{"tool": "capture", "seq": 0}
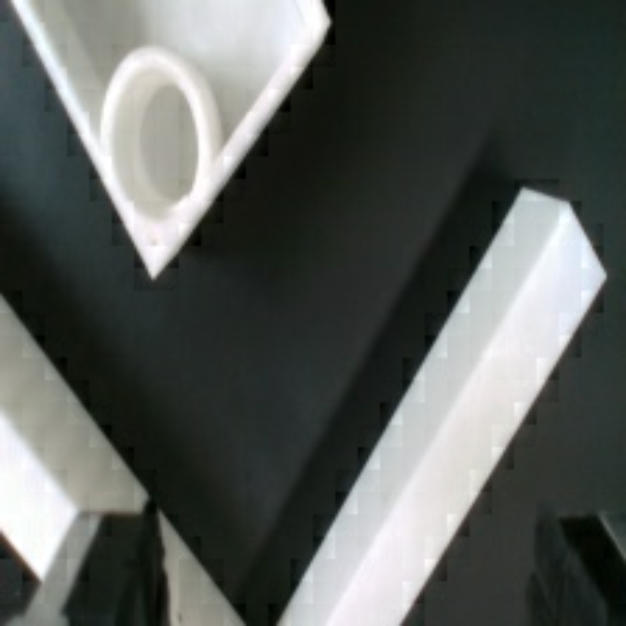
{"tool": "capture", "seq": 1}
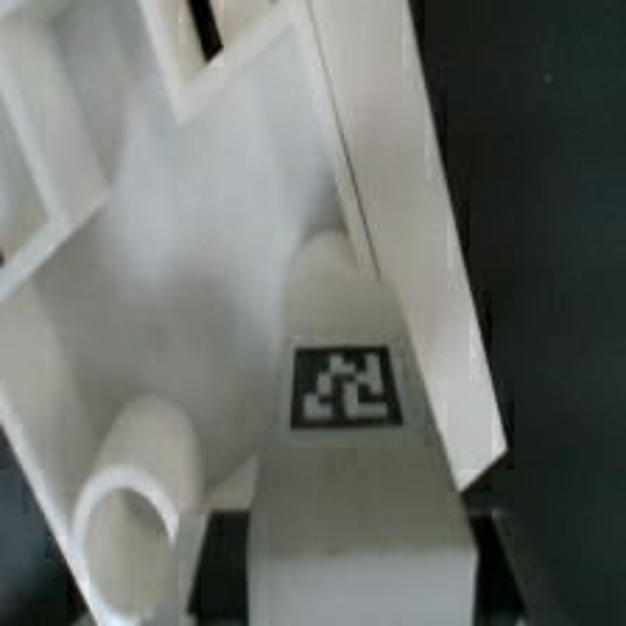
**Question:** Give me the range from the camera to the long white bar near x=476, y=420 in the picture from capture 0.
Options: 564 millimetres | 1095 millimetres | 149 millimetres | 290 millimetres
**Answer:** 149 millimetres

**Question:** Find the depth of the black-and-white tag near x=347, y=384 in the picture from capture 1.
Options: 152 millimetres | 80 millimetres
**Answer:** 80 millimetres

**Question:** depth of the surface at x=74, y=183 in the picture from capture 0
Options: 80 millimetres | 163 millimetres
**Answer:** 163 millimetres

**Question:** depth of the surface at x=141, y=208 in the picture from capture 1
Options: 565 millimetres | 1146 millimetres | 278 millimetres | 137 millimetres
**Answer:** 137 millimetres

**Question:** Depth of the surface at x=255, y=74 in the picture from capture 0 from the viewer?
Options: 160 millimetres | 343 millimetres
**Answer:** 160 millimetres

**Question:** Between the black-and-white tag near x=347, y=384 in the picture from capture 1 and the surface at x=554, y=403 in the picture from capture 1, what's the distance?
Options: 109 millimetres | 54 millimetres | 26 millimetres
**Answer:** 109 millimetres

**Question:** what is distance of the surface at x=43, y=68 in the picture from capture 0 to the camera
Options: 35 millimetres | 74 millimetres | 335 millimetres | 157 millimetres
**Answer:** 157 millimetres

